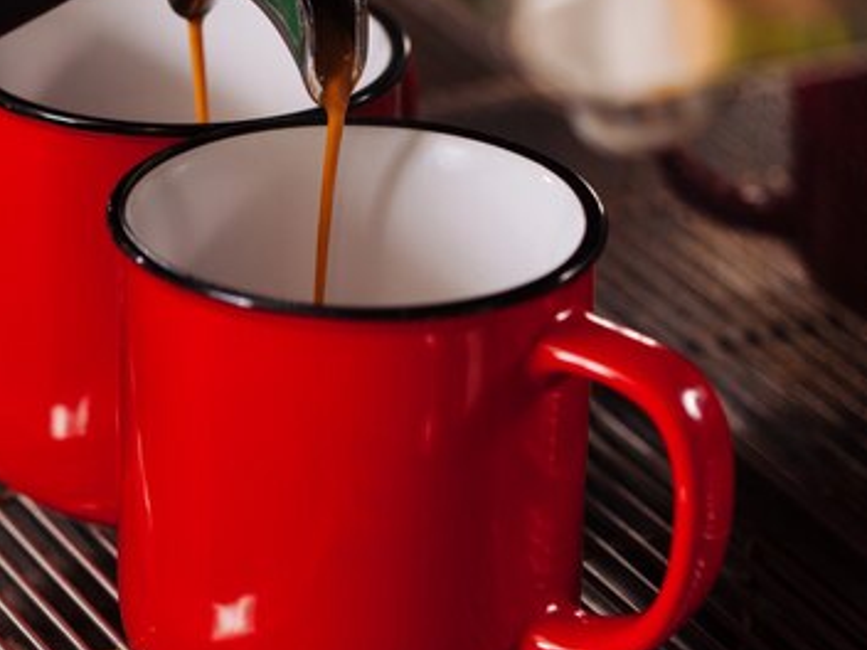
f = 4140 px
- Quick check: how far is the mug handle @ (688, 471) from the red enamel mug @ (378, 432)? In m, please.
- Around 0.051 m, point to point.
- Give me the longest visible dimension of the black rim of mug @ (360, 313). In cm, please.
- Looks like 8.2 cm.
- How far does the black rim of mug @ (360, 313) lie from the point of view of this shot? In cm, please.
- 66.1 cm from the camera.
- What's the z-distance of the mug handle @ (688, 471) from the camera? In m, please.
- About 0.674 m.
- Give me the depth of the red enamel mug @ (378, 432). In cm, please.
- The red enamel mug @ (378, 432) sits about 66.9 cm away.
